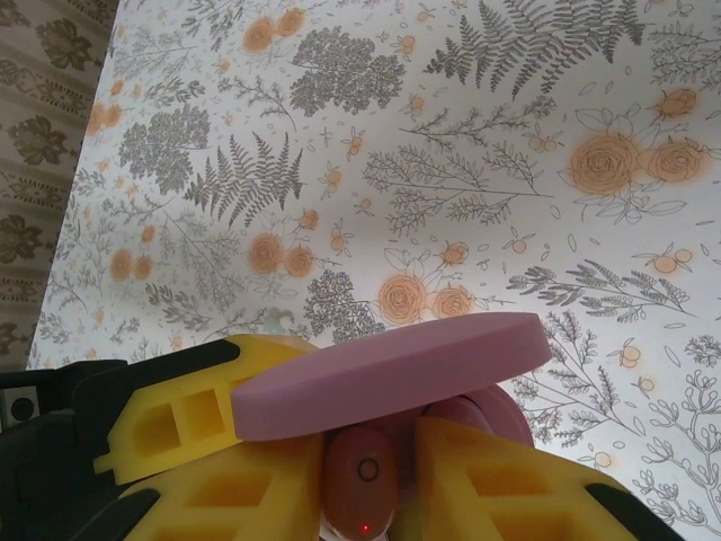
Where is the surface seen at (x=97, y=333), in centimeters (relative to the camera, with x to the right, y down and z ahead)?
(-31.9, 7.5, 52.2)

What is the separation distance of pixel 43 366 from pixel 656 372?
668 millimetres

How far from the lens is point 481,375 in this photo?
65 mm

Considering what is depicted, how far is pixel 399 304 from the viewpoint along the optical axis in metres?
0.354

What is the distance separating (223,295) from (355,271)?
0.149 meters

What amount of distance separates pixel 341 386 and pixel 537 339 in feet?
0.107

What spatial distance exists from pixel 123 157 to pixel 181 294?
214 millimetres

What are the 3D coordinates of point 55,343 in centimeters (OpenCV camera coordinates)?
(-39.6, 9.4, 55.9)

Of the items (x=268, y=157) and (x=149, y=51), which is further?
(x=149, y=51)

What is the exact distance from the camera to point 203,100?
49.2 cm

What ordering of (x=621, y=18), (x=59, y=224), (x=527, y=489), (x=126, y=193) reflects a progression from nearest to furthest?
1. (x=527, y=489)
2. (x=621, y=18)
3. (x=126, y=193)
4. (x=59, y=224)

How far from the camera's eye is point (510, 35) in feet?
1.119

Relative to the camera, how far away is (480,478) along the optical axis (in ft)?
0.231

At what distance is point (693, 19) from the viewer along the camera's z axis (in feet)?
0.940

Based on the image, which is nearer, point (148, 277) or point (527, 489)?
point (527, 489)

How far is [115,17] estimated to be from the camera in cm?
59.8

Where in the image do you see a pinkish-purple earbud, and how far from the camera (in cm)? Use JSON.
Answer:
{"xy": [361, 485], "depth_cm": 8.1}

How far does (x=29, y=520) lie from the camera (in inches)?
3.84
